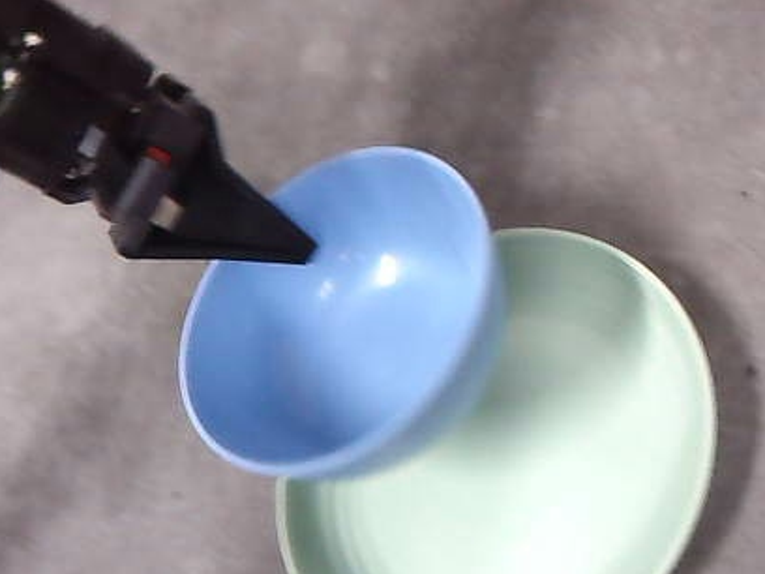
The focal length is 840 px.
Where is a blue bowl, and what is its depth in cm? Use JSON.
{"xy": [323, 368], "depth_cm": 36.8}
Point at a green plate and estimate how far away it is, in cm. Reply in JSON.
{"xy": [473, 567], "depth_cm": 35.5}
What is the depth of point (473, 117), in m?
0.450
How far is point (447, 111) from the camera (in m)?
0.461
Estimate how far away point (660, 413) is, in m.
0.342
